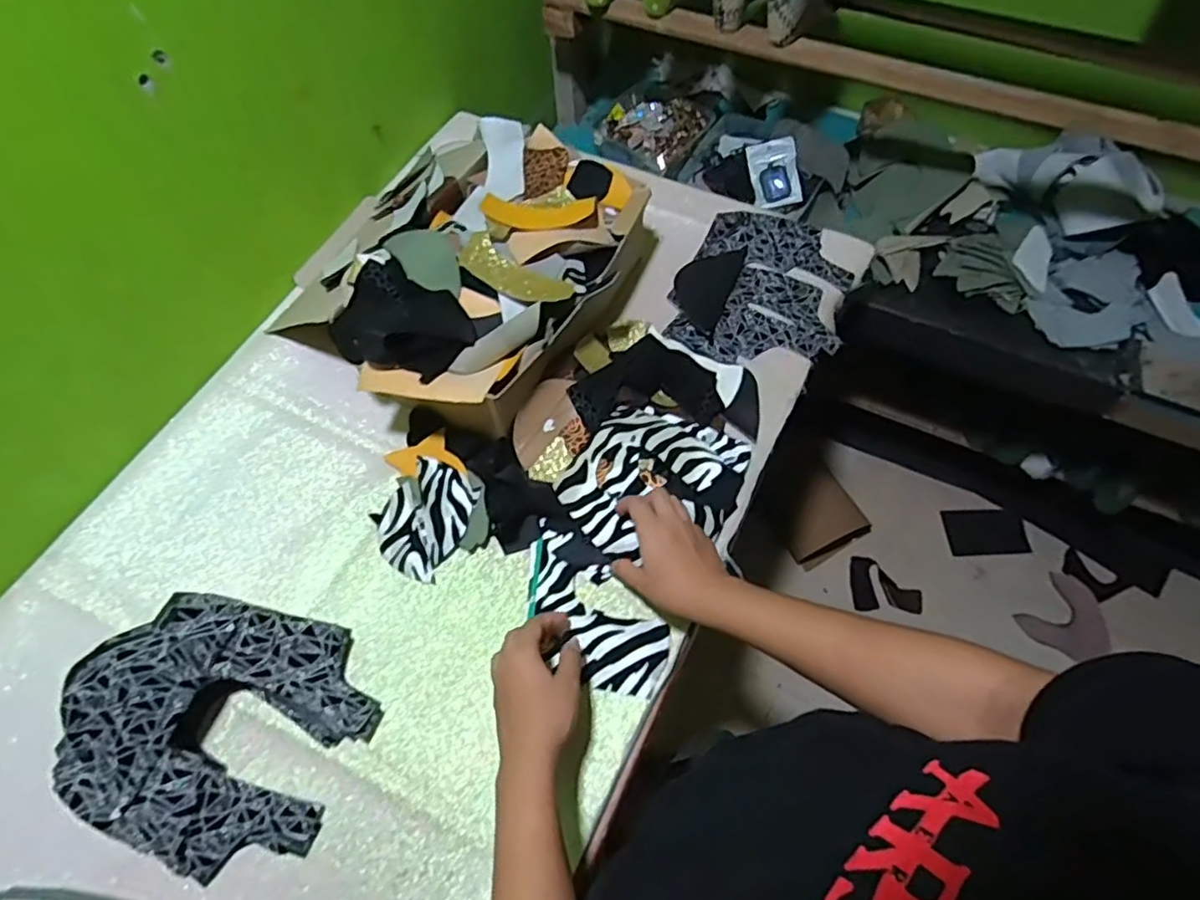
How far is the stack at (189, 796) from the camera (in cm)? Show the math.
Edge pixels: (59, 714), (383, 714)
Physical span ≈ 26.3 cm
Apparent span = 383 - 59 = 324 px
Focal length ≈ 630 px
Distance from the camera = focal length × physical span / apparent span = 630 × 26.3 / 324 = 51.1 cm
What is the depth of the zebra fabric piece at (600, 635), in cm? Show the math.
Edge pixels: (532, 550), (666, 673)
Physical span ≈ 16.9 cm
Apparent span = √((666 - 532)² + (673 - 550)²) = 182 px
Distance from the camera = focal length × physical span / apparent span = 630 × 16.9 / 182 = 58.5 cm
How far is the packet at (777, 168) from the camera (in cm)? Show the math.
Edge pixels: (768, 140), (781, 207)
Physical span ≈ 10.3 cm
Apparent span = √((781 - 768)² + (207 - 140)²) = 68 px
Distance from the camera = focal length × physical span / apparent span = 630 × 10.3 / 68 = 95.4 cm
